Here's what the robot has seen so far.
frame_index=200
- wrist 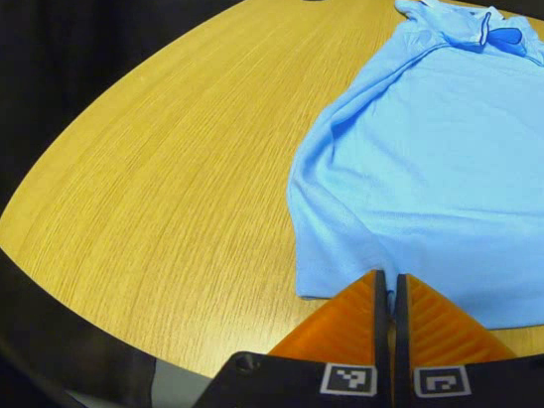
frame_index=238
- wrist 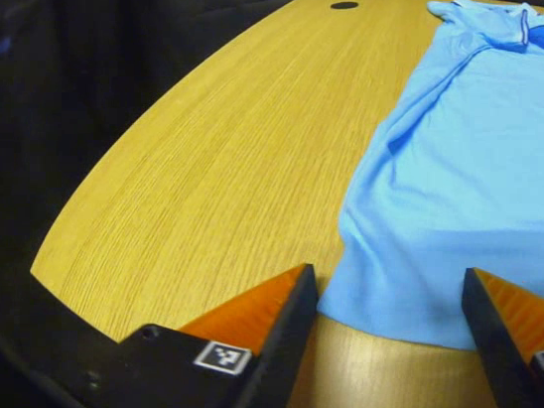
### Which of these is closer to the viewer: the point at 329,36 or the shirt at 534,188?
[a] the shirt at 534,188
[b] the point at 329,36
a

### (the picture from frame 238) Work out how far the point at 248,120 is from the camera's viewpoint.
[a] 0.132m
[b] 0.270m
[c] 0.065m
b

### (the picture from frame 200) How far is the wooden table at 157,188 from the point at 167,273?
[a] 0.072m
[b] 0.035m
a

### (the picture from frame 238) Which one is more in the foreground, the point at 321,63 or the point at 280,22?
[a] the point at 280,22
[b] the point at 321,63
b

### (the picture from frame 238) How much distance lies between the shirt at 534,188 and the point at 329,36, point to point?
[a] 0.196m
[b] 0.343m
b

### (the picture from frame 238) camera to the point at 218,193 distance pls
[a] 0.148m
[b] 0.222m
b

